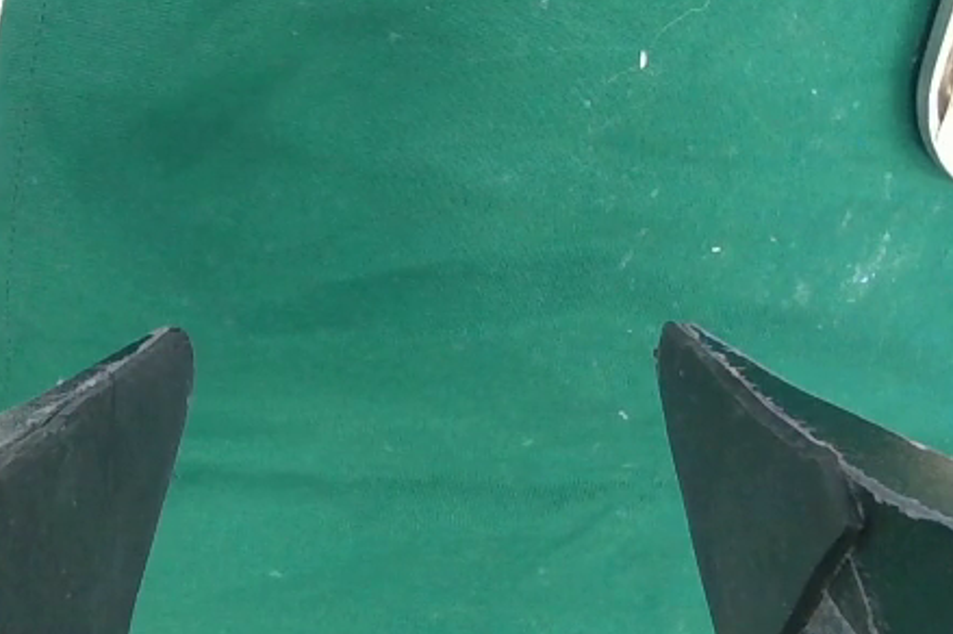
Question: Along the line the hand is pointing, how far ahead of the fingertips does the cloth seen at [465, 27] lie? Roughly is fine.
Answer: 8 cm

